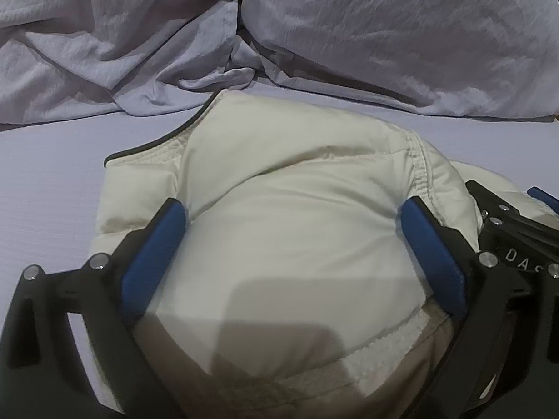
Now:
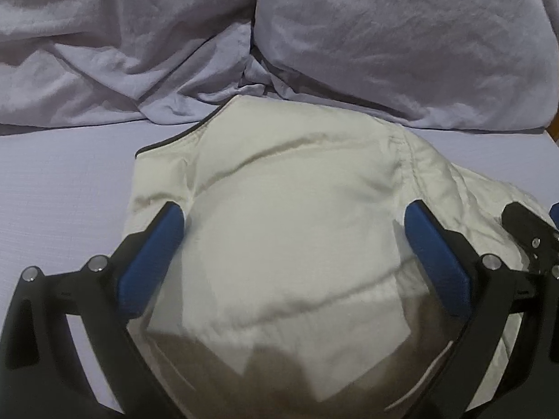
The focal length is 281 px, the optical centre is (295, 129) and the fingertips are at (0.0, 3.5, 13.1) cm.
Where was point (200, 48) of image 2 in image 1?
[180, 30]
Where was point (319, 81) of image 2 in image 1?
[315, 63]
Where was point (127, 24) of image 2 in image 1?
[99, 5]
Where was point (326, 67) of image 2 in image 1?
[323, 46]
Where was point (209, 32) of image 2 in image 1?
[191, 13]
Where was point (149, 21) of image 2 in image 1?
out of view
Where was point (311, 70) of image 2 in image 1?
[306, 50]
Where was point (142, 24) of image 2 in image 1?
[114, 4]
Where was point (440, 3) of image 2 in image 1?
out of view
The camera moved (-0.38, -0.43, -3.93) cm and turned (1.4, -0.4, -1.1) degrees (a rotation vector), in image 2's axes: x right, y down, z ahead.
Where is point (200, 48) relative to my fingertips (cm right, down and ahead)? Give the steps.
Same point in image 1: (180, 30)
Lens distortion: too large to triangulate
Depth: about 29.2 cm
Right of the camera: about -10.6 cm
Down from the camera: about -9.0 cm
From the fingertips = (right, down, depth) - fingertips = (-10.6, -9.0, 29.2) - (0.0, 3.5, 13.1) = (-10.6, -12.5, 16.1) cm
Between the fingers? no
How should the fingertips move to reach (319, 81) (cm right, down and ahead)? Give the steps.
Same point in image 1: (315, 63)
Lens distortion: too large to triangulate
Depth: about 31.1 cm
Right of the camera = (x - centre x) * depth / focal length = (319 - 295) * 31.1 / 281 = 2.7 cm
Down from the camera = (y - centre y) * depth / focal length = (81 - 129) * 31.1 / 281 = -5.3 cm
From the fingertips = (right, down, depth) - fingertips = (2.7, -5.3, 31.1) - (0.0, 3.5, 13.1) = (2.7, -8.8, 18.0) cm
Between the fingers? no
